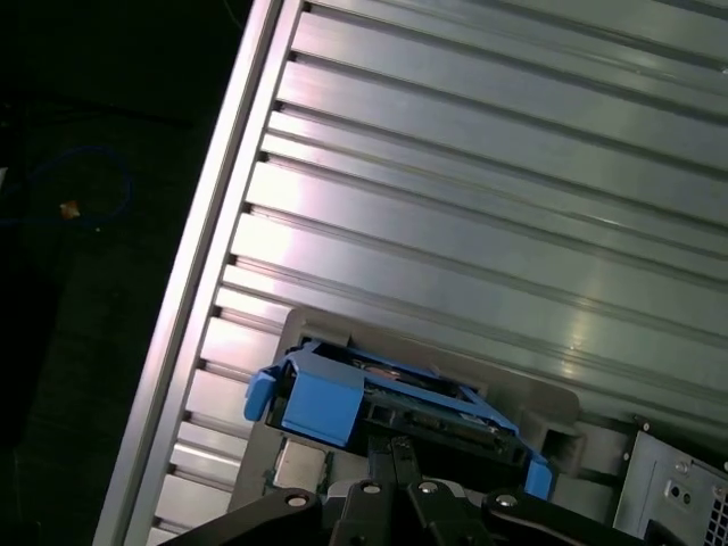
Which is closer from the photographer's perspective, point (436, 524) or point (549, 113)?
point (436, 524)

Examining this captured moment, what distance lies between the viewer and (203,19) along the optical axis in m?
1.165

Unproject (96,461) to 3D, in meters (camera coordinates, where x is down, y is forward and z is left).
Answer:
(0.468, 1.136, 0.685)

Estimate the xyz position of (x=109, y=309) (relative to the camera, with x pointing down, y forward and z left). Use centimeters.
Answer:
(8.2, 115.0, 65.6)

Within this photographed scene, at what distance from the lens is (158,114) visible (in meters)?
1.159

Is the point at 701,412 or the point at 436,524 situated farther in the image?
the point at 701,412

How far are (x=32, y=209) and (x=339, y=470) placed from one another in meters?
1.236

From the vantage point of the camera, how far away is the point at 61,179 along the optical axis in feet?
3.811

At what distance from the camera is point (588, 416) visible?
32.5 cm

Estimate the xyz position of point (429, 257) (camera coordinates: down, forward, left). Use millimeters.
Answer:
(-15, 330, -48)

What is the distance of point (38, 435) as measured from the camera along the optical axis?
1140 mm

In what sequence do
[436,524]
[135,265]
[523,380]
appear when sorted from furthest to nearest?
[135,265]
[523,380]
[436,524]

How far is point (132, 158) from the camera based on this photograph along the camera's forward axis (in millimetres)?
1160

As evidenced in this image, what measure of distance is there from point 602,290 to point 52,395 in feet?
4.281

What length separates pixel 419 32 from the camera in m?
0.334

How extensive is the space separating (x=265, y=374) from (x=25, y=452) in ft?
4.389

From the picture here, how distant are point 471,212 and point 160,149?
1063mm

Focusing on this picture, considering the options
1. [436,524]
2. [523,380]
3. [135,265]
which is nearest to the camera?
[436,524]

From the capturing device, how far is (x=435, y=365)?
0.317 m

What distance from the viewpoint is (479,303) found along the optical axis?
328mm

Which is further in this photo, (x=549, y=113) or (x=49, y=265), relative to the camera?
(x=49, y=265)

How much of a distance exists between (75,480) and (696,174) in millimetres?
1404

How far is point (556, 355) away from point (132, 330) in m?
1.102
